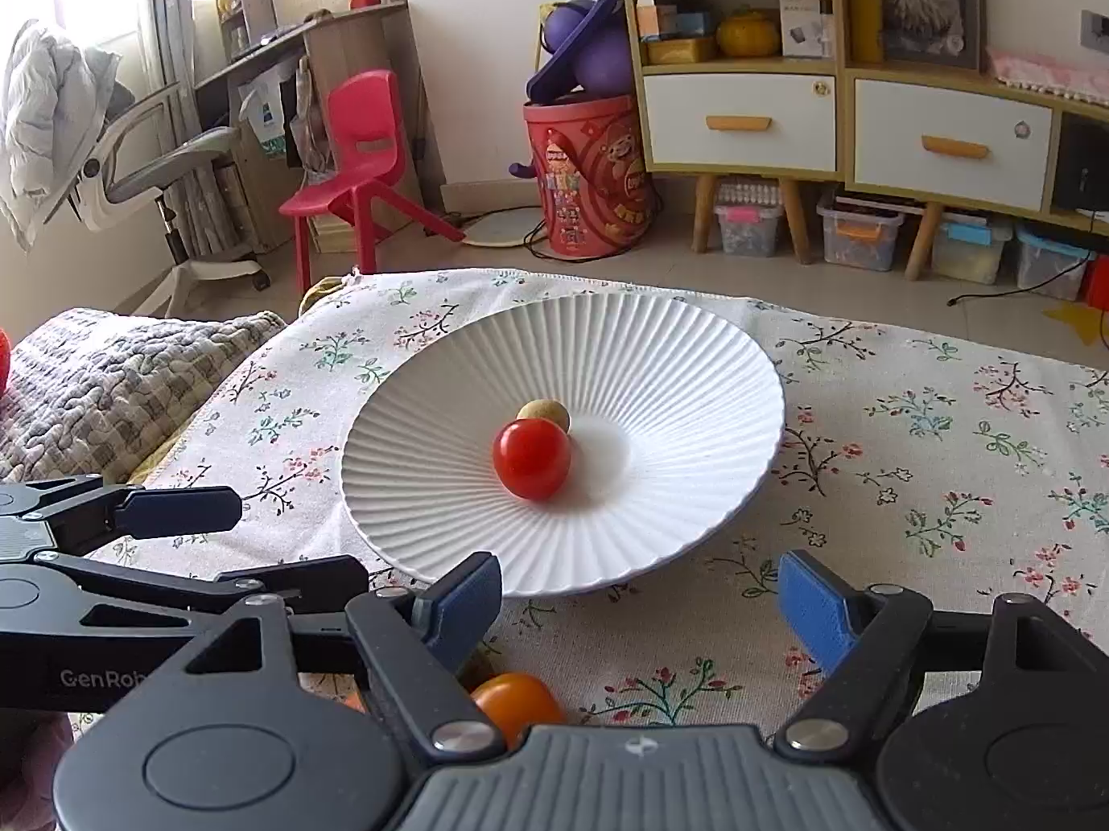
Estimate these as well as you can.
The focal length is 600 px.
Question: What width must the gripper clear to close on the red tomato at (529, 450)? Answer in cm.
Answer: About 3.5 cm, judging by the image.

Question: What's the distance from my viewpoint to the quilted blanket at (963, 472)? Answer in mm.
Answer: I'd say 271 mm.

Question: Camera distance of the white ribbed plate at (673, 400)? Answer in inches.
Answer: Looks like 11.9 in.

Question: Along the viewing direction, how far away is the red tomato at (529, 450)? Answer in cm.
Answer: It's roughly 26.3 cm from the lens.

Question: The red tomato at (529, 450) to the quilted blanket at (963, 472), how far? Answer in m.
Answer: Looks like 0.213 m.

